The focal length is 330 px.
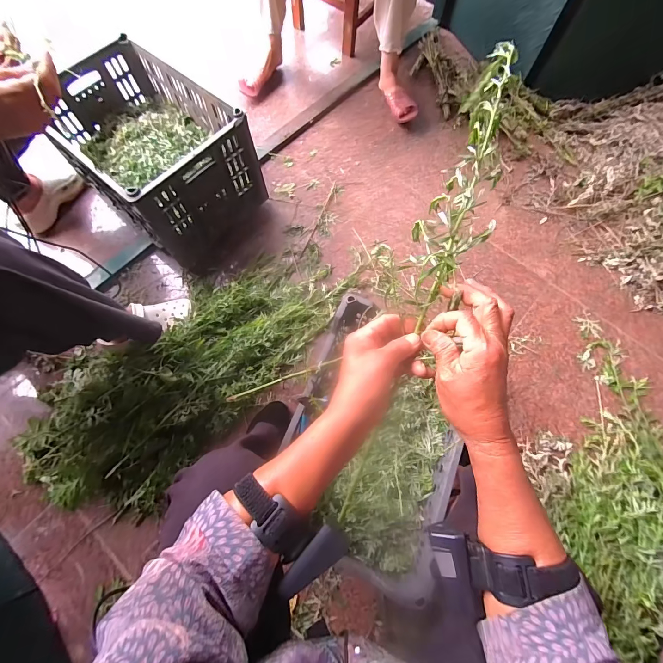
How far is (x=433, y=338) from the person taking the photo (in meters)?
0.32

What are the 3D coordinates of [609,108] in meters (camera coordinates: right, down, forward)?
(0.865, -0.695, 1.028)

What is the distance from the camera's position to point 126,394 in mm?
715

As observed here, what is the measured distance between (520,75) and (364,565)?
144.1 centimetres

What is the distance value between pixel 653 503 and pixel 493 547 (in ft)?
2.25

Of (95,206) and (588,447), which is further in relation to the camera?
(95,206)

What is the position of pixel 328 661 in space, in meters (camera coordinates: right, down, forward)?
(-0.002, 0.265, 0.265)

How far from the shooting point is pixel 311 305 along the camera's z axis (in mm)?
878

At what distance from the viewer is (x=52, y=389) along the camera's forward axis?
0.79 m

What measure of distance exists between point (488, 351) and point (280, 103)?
1182 mm

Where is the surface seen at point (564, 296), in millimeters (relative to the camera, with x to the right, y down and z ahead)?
(630, -94, 892)

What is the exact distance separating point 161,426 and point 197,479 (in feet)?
1.49

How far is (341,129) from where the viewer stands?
3.607 feet

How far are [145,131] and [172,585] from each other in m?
0.99

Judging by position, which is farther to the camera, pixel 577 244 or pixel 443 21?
pixel 443 21

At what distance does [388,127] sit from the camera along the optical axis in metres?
1.09

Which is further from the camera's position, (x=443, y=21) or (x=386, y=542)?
(x=443, y=21)

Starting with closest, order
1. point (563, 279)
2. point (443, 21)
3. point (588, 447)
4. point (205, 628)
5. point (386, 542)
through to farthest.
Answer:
point (205, 628) < point (386, 542) < point (588, 447) < point (563, 279) < point (443, 21)

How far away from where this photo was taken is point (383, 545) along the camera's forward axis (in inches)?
25.66

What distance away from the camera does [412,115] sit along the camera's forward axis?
108.5 centimetres

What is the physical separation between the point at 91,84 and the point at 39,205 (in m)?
0.34

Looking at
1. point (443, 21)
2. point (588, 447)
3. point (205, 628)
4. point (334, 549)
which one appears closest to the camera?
point (205, 628)

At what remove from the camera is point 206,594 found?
248mm
